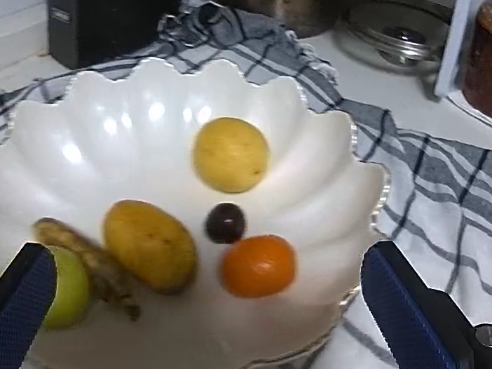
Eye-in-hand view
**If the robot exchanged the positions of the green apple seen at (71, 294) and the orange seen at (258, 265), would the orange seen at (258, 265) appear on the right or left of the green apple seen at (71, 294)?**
left

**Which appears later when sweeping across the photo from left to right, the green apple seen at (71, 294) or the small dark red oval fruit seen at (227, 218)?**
the small dark red oval fruit

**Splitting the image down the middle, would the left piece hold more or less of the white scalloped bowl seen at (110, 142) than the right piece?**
more

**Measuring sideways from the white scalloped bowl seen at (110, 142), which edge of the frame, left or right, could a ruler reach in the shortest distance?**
left

